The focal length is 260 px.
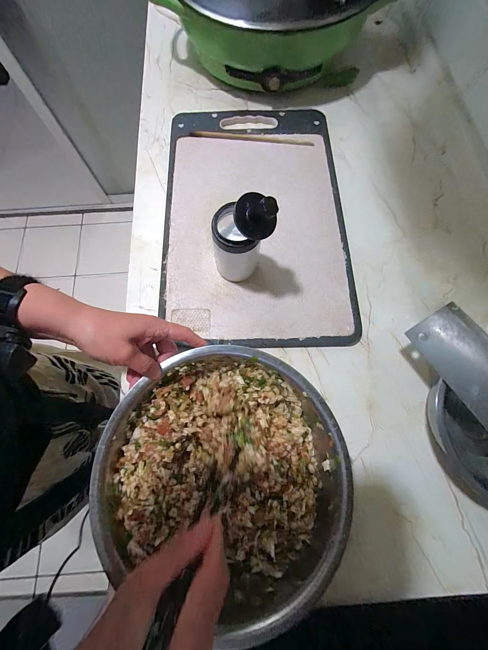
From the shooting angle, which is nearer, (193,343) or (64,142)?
(193,343)

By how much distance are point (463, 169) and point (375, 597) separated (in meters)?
0.63

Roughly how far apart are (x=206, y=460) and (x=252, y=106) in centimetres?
62.1

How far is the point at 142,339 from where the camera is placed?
0.868 feet

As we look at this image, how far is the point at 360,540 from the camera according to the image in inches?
13.34

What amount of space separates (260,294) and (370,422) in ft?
0.77

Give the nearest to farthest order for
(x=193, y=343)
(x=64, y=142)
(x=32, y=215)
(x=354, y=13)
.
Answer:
(x=193, y=343), (x=354, y=13), (x=64, y=142), (x=32, y=215)

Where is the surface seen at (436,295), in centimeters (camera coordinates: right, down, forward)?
(29.8, -5.0, 41.6)

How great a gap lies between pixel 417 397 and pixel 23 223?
1825 millimetres

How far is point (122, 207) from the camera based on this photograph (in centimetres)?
129.0

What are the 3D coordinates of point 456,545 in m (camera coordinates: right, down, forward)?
(0.254, 0.263, 0.345)

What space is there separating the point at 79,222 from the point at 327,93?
135.9cm

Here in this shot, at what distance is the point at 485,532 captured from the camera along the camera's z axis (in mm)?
347

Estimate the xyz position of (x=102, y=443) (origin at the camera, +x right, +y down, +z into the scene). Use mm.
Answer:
(-150, 122, 272)

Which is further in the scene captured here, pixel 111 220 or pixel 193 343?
pixel 111 220

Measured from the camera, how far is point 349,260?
41.3 centimetres

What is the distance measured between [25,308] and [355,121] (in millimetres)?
621

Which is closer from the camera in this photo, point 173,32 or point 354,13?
point 354,13

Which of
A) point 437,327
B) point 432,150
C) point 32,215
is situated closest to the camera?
point 437,327

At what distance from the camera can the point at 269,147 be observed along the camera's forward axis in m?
0.46

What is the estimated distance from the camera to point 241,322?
0.38 m

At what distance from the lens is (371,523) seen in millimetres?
347

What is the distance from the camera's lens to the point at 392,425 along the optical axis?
0.37 m
